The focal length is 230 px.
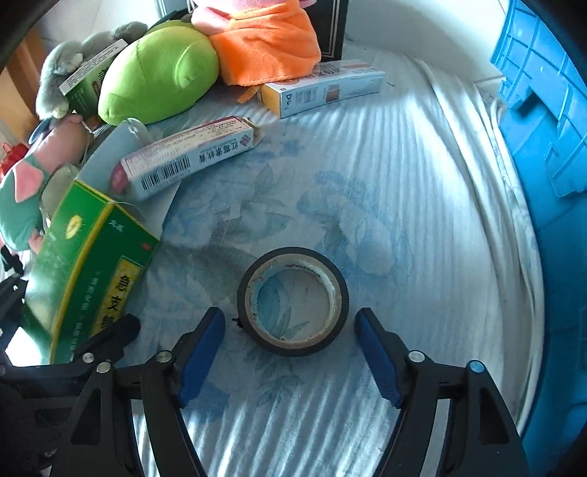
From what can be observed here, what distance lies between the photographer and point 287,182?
170 mm

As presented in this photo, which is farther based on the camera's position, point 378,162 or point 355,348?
point 378,162

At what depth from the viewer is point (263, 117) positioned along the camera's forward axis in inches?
7.93

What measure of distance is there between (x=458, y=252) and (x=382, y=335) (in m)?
0.111

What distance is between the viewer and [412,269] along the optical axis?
5.65 inches

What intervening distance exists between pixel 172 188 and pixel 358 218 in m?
0.146

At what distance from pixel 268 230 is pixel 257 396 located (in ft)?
0.361

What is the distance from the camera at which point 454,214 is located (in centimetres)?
15.6

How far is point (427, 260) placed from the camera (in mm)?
146

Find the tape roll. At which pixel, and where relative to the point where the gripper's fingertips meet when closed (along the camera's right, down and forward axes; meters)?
(292, 300), offset (0.001, -0.006, 0.008)

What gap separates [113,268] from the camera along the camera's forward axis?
11.1 centimetres

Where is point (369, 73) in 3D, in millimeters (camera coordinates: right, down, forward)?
(99, -221, 204)

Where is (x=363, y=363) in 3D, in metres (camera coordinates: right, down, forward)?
(0.045, 0.069, 0.122)

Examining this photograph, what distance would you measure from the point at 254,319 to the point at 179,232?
8.9 centimetres

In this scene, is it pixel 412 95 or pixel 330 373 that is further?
pixel 412 95

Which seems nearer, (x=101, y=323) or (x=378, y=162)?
(x=101, y=323)

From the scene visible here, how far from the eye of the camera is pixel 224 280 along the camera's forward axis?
142 mm

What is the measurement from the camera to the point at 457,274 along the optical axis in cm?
13.8
